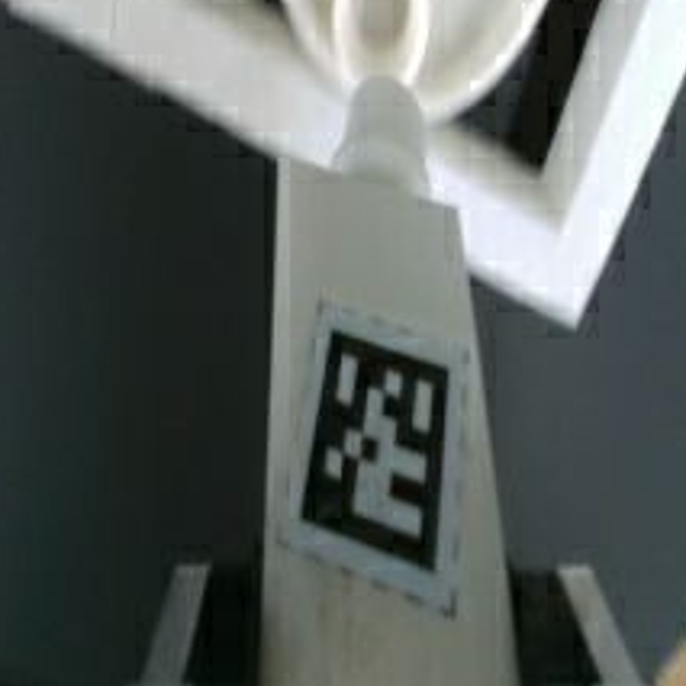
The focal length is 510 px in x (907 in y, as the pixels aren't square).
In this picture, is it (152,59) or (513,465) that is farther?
(513,465)

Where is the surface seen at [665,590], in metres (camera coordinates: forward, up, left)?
(0.292, -0.080, -0.185)

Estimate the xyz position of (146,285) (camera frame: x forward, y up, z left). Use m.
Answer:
(0.245, 0.016, 0.094)

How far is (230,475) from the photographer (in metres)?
0.282

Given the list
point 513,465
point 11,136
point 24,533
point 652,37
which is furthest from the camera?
point 24,533

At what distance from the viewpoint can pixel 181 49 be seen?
17.7 cm

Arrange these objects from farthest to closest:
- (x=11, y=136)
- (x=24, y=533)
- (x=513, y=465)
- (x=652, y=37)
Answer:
(x=24, y=533) > (x=513, y=465) > (x=11, y=136) > (x=652, y=37)

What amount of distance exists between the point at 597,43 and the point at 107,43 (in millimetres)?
178

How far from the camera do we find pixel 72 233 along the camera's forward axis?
23.8 cm

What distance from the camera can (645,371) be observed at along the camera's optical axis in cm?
24.5

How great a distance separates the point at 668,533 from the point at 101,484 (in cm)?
31.4

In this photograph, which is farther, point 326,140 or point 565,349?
point 565,349

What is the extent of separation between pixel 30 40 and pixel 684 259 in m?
0.285

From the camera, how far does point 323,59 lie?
0.174m

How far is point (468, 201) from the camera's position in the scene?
0.626 feet

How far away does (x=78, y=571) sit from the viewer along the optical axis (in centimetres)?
31.6

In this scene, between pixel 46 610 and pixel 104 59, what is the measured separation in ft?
0.723

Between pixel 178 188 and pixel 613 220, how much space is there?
179 millimetres

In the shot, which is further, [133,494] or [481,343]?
[133,494]

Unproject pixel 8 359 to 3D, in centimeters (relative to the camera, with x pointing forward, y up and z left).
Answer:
(26.4, -0.5, 17.3)

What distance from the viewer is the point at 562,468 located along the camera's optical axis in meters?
0.267

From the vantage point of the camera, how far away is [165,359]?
10.19 inches

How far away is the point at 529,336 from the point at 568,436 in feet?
0.139
